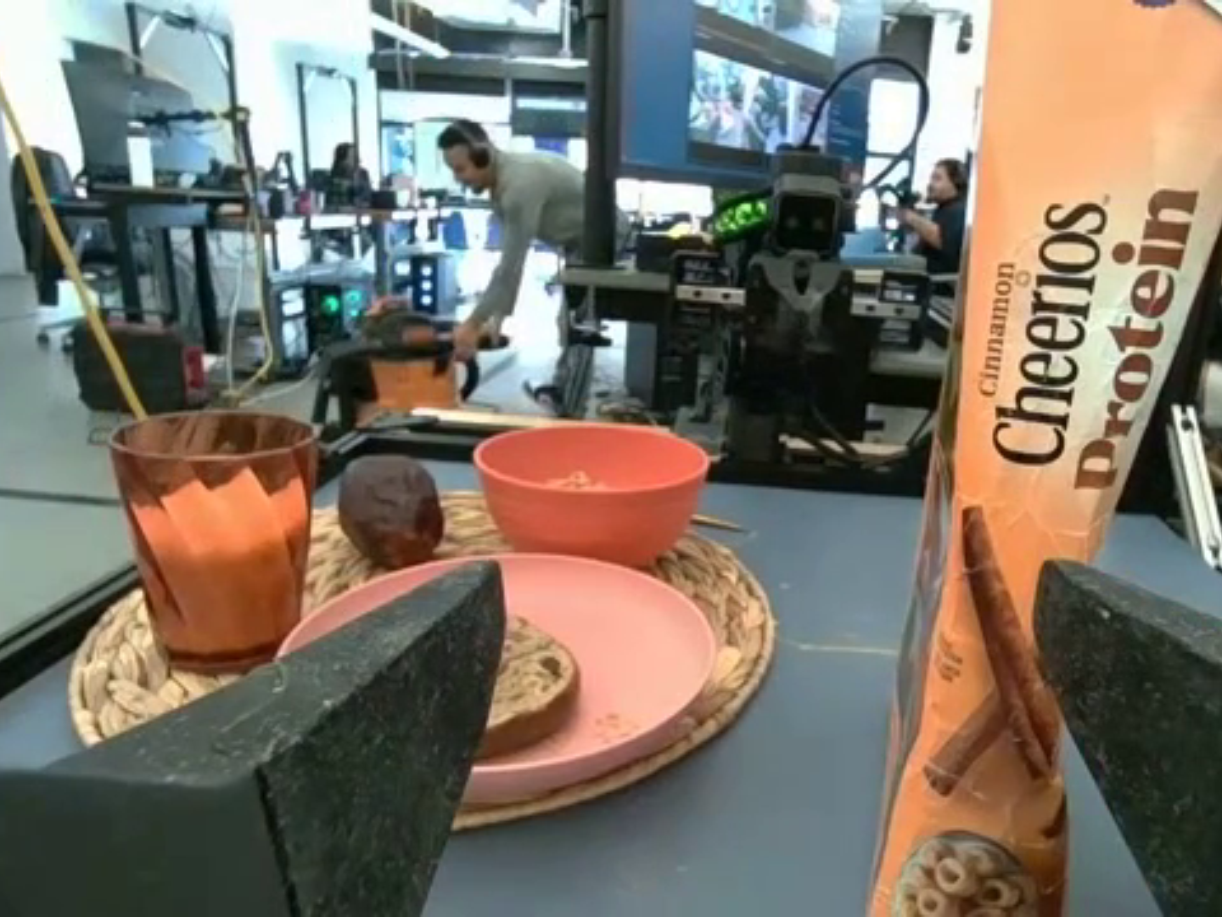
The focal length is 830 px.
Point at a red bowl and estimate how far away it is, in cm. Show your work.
Location: (614, 523)
Opposite edges: (479, 475), (696, 504)
Apparent size = √((696 − 479)² + (504 − 475)²) = 219 px
Actual size ≈ 13.1 cm
Depth = focal length × actual size / apparent size = 830 × 13.1 / 219 = 49.6 cm
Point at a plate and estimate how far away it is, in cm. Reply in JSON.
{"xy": [632, 632], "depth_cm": 43.9}
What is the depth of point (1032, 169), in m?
0.177
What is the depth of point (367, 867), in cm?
7.3
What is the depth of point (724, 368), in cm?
75.5
